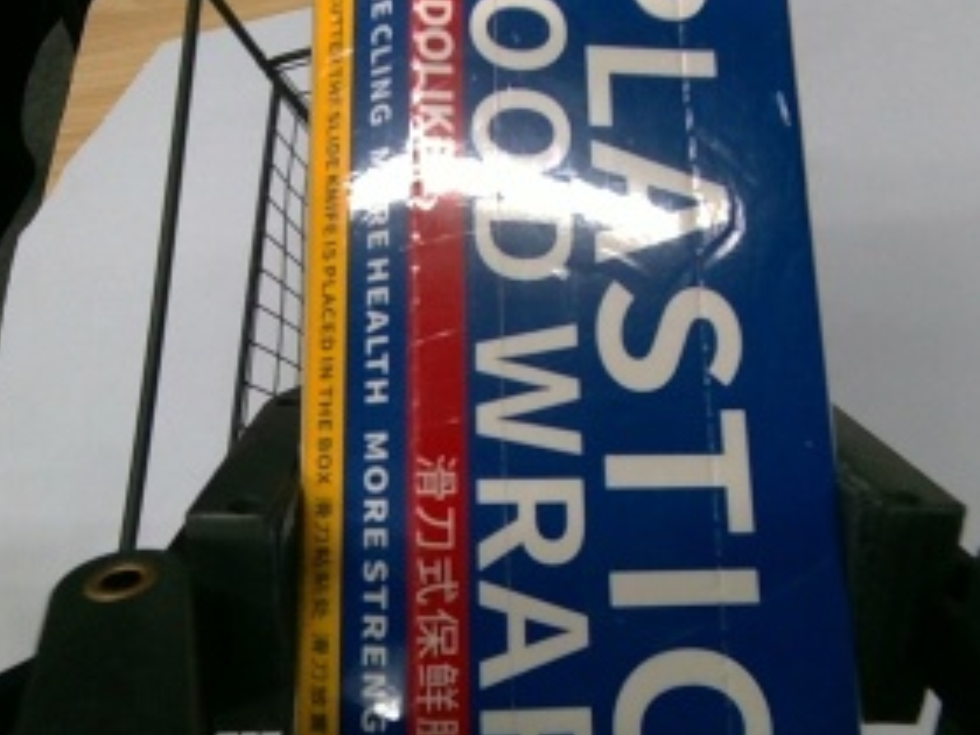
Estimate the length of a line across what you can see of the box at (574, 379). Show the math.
True size ≈ 4.6 cm
Endpoints: (305, 392), (823, 367)
Apparent size = √((823 − 305)² + (392 − 367)²) = 519 px
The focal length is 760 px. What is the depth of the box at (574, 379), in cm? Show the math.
Depth = focal length × true size / apparent size = 760 × 4.6 / 519 = 6.7 cm
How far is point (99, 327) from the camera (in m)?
0.358
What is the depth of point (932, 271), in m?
0.244
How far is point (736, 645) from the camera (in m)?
0.063
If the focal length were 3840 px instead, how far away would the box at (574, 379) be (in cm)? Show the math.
Depth = focal length × true size / apparent size = 3840 × 4.6 / 519 = 34.0 cm
